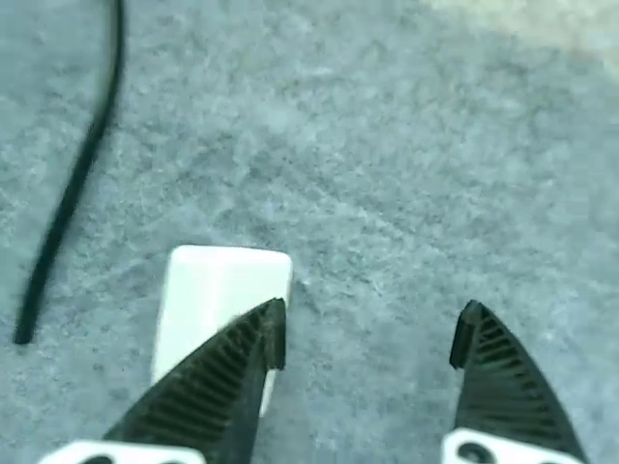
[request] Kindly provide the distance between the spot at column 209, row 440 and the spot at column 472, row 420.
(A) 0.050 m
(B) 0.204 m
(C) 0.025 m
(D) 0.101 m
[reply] (A)
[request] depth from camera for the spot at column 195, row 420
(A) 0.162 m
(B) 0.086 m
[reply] (B)
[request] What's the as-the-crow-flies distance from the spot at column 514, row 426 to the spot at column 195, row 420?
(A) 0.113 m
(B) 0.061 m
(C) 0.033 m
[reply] (B)
